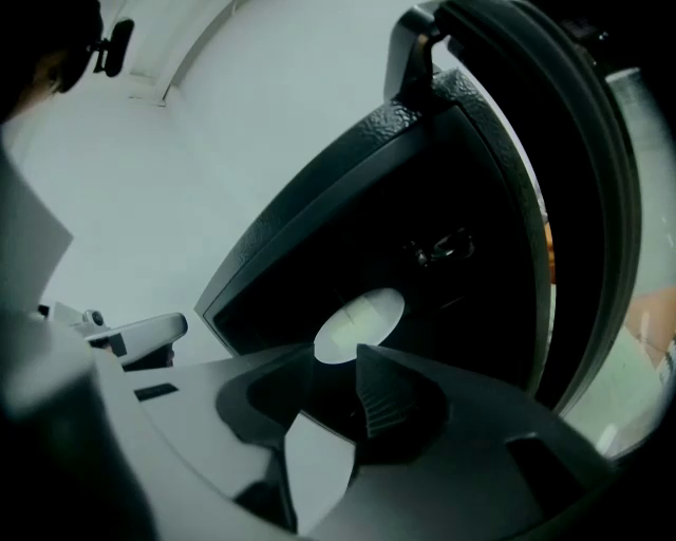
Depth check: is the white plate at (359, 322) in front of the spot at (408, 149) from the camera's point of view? Nope.
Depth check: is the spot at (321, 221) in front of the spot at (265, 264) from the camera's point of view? Yep.
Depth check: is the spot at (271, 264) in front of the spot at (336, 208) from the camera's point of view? Nope.
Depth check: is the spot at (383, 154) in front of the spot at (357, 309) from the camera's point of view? Yep.
